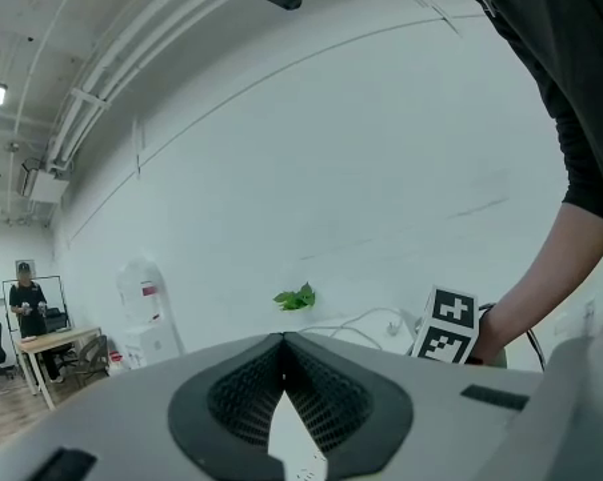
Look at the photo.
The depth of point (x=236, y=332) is 110 centimeters.
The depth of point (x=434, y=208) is 82 centimeters.
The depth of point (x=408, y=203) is 85 centimeters.
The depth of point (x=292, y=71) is 99 centimeters.
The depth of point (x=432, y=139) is 81 centimeters.
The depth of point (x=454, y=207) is 79 centimeters.
